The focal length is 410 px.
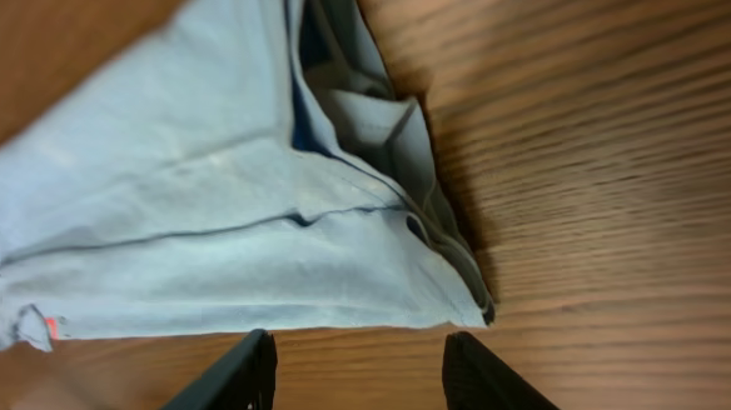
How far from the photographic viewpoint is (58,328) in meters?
0.410

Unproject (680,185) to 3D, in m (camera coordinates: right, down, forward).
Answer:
(0.099, -0.006, 0.129)

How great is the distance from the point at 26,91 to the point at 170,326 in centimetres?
18.6

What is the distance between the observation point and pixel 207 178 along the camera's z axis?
20.2 centimetres

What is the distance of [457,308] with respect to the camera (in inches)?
6.69

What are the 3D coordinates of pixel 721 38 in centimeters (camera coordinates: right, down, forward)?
(9.2, -4.3, 10.6)

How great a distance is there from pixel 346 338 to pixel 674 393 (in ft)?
0.525

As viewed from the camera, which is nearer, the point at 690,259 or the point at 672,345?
the point at 690,259

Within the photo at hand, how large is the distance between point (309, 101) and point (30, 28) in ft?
0.532

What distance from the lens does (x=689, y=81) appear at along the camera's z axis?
113 millimetres

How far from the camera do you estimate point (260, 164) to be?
0.597 feet

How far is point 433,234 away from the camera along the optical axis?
15.6 centimetres

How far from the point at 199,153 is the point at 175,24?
59mm

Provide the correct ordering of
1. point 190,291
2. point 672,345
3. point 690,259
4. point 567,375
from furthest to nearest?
point 190,291 > point 567,375 > point 672,345 > point 690,259

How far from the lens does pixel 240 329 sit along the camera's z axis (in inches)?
10.78

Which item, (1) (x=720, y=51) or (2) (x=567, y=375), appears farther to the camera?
(2) (x=567, y=375)

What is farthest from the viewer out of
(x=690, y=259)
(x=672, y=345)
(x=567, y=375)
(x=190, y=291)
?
(x=190, y=291)

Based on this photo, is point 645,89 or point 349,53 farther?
point 349,53

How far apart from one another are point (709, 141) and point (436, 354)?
156 millimetres

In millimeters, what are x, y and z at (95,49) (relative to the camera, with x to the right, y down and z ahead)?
(-127, -73, 187)

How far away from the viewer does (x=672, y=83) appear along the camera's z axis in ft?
0.376

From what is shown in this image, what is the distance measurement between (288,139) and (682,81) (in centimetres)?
12.9

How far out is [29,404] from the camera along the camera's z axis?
783 millimetres
